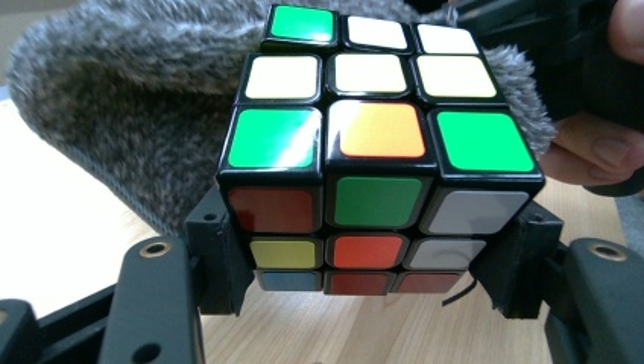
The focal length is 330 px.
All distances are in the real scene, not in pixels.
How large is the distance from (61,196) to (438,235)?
27.1 cm

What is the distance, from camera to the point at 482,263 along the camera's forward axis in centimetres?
8.9

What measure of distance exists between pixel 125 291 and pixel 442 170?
6.3 centimetres

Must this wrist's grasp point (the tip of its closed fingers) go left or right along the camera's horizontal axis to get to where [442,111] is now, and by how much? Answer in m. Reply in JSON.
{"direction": "right", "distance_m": 0.018}

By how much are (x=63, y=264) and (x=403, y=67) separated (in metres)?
0.217

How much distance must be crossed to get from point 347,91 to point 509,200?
4.3 centimetres

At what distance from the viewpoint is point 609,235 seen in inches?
9.19

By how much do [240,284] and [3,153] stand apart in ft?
1.058

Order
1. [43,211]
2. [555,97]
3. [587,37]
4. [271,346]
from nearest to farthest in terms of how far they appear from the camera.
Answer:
[587,37] → [555,97] → [271,346] → [43,211]

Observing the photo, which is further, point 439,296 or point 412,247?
point 439,296

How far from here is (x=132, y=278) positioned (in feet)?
0.203

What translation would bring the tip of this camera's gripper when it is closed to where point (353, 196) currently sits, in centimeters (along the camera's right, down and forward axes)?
(-0.3, -0.4, -4.3)

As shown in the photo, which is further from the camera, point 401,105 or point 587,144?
point 587,144

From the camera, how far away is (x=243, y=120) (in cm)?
7.2

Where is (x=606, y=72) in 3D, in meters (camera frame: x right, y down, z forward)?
(0.100, -0.039, 0.115)

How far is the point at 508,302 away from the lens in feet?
0.258

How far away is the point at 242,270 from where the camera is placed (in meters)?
0.087

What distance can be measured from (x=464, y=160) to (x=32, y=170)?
0.328m

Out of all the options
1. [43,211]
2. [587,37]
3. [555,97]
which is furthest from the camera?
[43,211]

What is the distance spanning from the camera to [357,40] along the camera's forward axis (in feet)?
0.289

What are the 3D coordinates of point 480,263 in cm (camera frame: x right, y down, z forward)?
(4.3, 2.2, 9.0)

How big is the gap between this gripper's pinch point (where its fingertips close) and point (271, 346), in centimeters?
9.1

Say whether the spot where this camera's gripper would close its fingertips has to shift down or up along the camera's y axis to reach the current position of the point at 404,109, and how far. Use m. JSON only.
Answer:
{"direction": "up", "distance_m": 0.024}

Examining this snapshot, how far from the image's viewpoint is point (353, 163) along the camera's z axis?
0.215 feet

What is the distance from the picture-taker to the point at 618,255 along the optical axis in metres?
0.064

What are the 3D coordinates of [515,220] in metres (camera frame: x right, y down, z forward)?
(0.045, 0.009, 0.076)

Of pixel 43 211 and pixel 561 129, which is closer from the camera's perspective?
pixel 561 129
